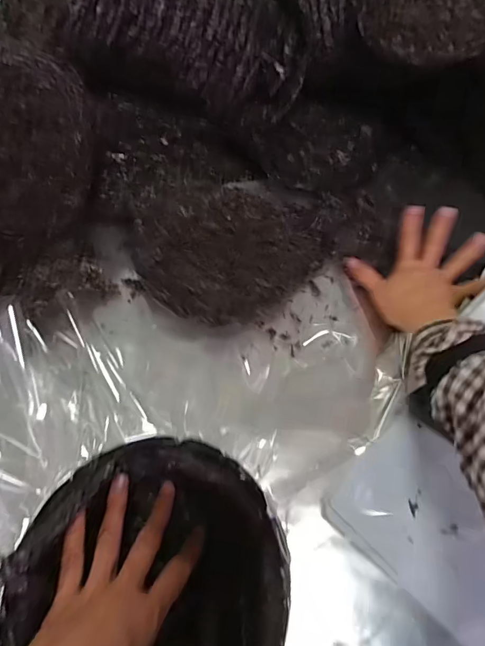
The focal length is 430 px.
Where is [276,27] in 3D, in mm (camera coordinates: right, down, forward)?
(46, -392, 527)

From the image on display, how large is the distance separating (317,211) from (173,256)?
20.9cm

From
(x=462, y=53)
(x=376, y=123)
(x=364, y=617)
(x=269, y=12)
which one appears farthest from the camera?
(x=376, y=123)

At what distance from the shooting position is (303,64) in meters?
0.528

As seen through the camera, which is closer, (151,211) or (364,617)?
(364,617)

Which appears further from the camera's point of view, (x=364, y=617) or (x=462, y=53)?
(x=462, y=53)

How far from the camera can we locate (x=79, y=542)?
12.75 inches

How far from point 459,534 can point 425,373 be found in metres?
0.139

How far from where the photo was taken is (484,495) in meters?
0.299

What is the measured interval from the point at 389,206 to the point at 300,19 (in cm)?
27.5

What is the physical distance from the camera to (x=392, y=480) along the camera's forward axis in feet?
1.360

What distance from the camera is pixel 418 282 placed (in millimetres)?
479

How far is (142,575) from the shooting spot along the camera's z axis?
1.044 ft

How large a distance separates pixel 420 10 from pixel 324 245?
28.5cm

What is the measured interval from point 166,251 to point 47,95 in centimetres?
19.9

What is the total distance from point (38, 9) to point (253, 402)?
50.9 cm

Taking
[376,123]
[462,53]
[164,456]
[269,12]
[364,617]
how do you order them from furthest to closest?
[376,123], [269,12], [462,53], [364,617], [164,456]

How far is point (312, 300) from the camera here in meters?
0.505

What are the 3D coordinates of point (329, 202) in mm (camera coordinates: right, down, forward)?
(122, -169, 578)

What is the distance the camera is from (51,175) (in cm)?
46.0

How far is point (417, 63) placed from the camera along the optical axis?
46.7cm

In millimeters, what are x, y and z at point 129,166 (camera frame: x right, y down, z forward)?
(-142, -198, 521)

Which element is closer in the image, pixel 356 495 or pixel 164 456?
pixel 164 456
